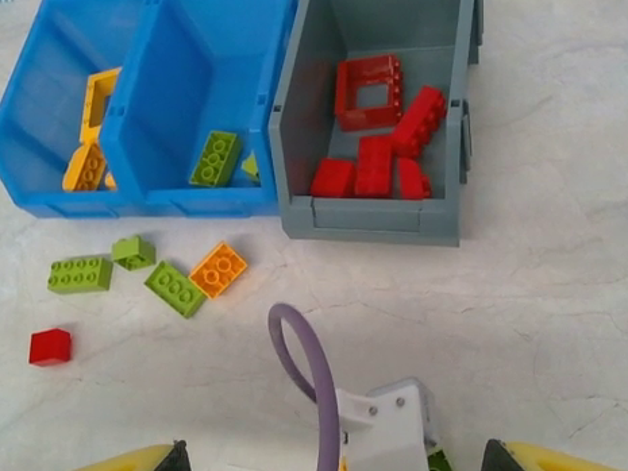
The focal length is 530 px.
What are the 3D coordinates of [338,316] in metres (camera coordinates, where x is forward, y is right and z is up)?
(0.473, 0.022, -0.073)

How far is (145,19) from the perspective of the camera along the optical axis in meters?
0.545

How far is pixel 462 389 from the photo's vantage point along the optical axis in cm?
41.6

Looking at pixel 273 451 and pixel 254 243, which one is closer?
pixel 273 451

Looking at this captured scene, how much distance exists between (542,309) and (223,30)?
0.447 m

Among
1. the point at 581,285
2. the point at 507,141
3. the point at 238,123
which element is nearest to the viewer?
the point at 581,285

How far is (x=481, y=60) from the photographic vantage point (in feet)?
1.784

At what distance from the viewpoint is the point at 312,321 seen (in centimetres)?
47.8

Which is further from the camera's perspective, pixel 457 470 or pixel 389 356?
pixel 389 356

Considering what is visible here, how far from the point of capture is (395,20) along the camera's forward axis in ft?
1.779

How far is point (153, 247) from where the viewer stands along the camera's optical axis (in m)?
0.556

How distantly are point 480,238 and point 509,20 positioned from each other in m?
0.246

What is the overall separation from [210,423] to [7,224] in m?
0.375

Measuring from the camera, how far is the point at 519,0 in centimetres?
56.0

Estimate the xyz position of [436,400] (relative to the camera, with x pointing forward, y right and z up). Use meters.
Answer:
(0.418, 0.099, -0.133)

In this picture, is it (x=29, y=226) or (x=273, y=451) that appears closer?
(x=273, y=451)

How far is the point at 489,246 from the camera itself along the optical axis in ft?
1.507

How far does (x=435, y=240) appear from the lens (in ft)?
1.428

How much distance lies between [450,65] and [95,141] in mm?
397

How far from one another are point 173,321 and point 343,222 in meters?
0.201

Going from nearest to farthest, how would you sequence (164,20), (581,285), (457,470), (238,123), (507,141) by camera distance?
(457,470), (581,285), (507,141), (164,20), (238,123)

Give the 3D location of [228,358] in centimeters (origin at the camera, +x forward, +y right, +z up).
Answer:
(48.7, -7.9, -11.4)

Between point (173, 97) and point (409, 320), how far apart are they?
33.9cm
